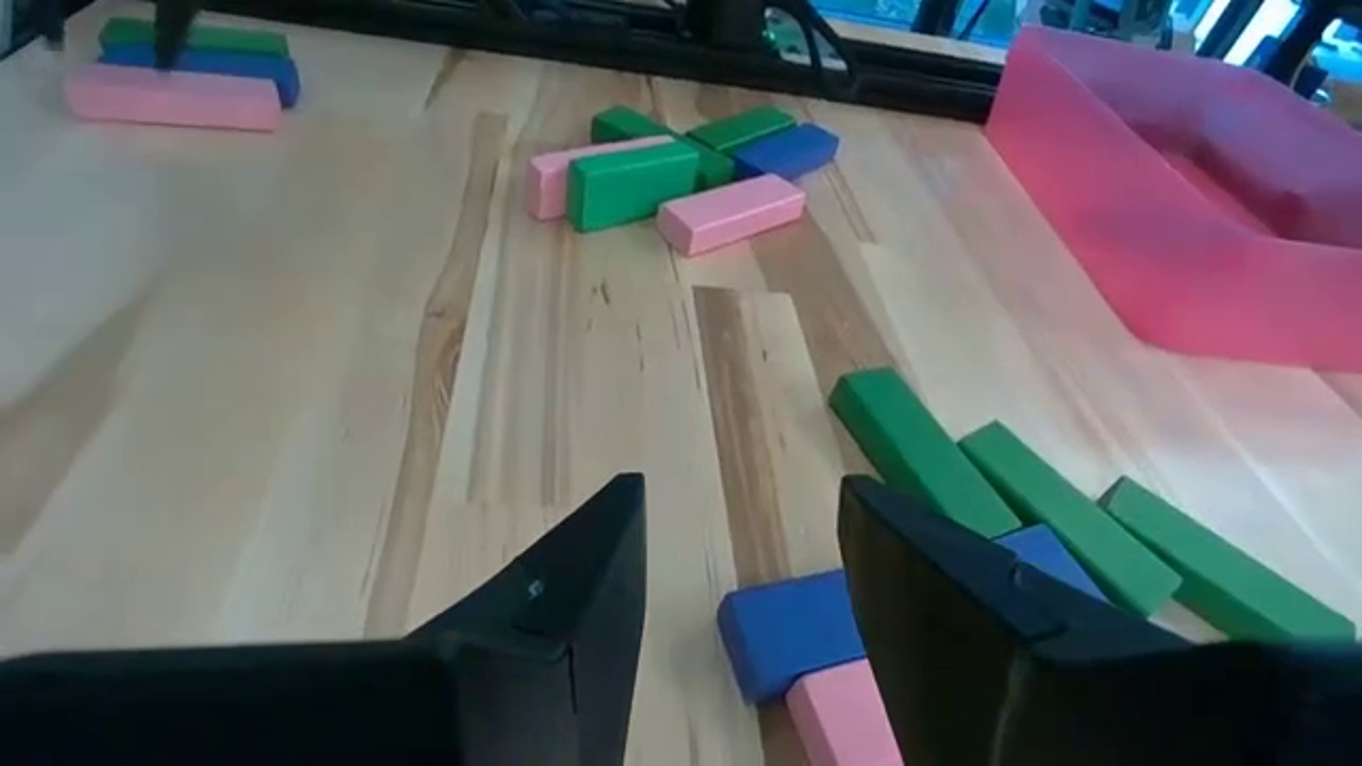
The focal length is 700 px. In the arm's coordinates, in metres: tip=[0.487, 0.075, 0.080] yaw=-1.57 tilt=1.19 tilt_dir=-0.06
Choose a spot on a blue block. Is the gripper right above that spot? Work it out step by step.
Blue block: at (792, 626)
Where the gripper would land: (680, 721)
Offset right in the picture: about 0.027 m
Offset up in the picture: about 0.019 m
Picture right, in the arm's axes = (cos(yaw), sin(yaw)) = (cos(-1.57), sin(-1.57)) = (0.001, -1.000)
Picture up, in the arm's axes = (-sin(yaw), cos(yaw)) = (1.000, 0.001)
Move = offset right * picture right + offset up * picture up = 0.027 * (0.001, -1.000) + 0.019 * (1.000, 0.001) = (0.019, -0.027) m
Goal = tip + move = (0.487, 0.075) + (0.019, -0.027) = (0.506, 0.048) m
Distance to move = sqrt(0.019^2 + (-0.027)^2) = 0.033 m
Lined up (within 0.02 m)? 0.033 >= 0.02, so no
